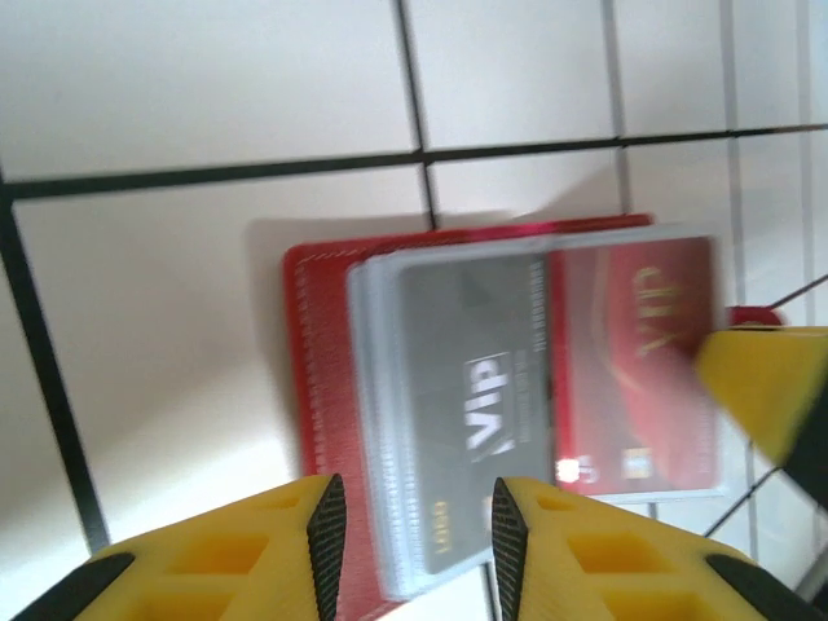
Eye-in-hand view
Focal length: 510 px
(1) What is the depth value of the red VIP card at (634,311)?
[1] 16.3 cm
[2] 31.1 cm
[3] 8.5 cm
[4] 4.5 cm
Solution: [1]
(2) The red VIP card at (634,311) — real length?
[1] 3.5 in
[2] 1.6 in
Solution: [1]
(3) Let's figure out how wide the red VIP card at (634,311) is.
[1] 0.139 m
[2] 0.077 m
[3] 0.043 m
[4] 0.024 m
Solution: [3]
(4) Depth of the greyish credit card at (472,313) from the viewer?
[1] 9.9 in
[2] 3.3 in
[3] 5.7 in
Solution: [3]
